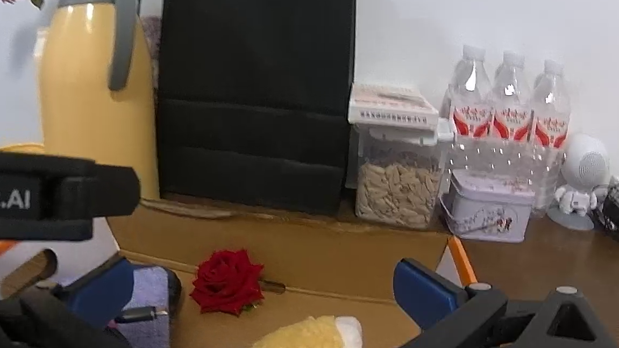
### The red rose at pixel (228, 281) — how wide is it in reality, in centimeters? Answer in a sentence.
Width-wise, the red rose at pixel (228, 281) comes in at 5 cm.

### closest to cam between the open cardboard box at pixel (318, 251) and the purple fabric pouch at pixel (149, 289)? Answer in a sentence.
The open cardboard box at pixel (318, 251) and the purple fabric pouch at pixel (149, 289) differ in depth, and the closer of them is the purple fabric pouch.

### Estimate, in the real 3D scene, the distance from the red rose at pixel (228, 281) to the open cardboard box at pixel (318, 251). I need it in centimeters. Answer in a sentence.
The vector from the red rose at pixel (228, 281) to the open cardboard box at pixel (318, 251) has a length of 8 cm.

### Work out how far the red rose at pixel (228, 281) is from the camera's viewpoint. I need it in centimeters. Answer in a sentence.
Along the camera's viewing axis, the red rose at pixel (228, 281) is 30 cm out.

